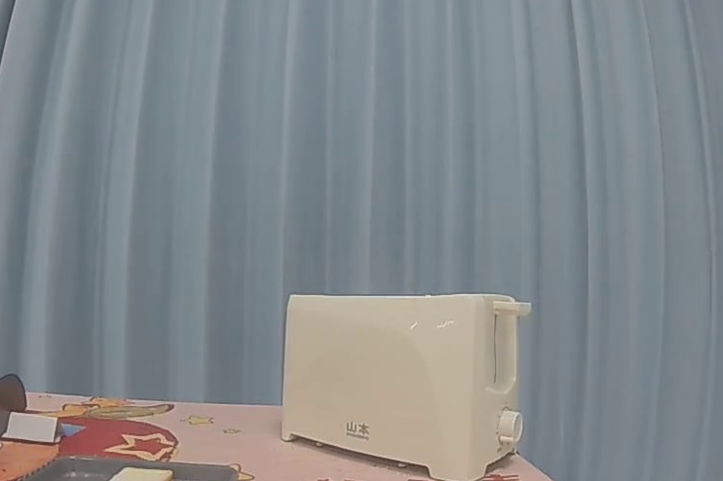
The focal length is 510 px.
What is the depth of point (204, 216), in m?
1.21
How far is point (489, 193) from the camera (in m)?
1.26
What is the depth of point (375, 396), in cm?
46.1
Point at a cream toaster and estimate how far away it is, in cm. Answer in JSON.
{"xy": [387, 377], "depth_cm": 45.4}
